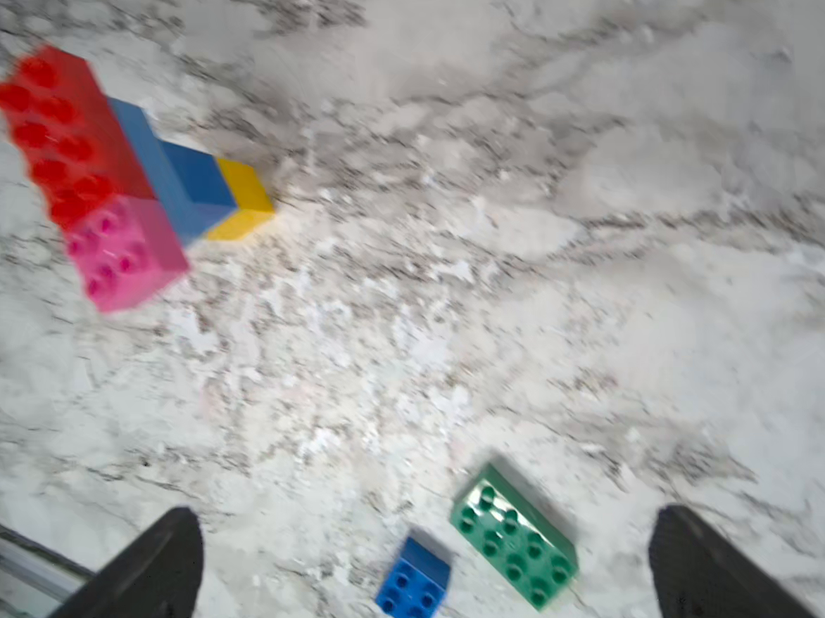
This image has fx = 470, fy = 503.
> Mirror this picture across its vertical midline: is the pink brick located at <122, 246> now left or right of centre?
Right
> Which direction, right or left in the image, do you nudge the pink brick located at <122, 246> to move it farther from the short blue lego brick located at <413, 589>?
Left
